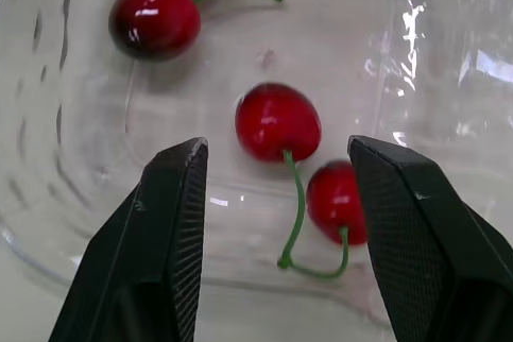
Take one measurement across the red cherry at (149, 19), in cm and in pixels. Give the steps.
Physical size ≈ 3.1 cm
Edges: (109, 19), (200, 19)
Size in pixels = 200 − 109 = 91 px
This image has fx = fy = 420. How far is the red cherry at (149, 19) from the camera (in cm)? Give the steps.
Distance = focal length × physical size / size in pixels = 420 × 3.1 / 91 = 14.3 cm
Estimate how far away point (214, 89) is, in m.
0.169
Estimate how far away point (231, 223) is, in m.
0.165
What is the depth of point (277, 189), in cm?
16.8
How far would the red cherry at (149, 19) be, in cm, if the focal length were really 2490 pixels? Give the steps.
Distance = focal length × physical size / size in pixels = 2490 × 3.1 / 91 = 84.8 cm
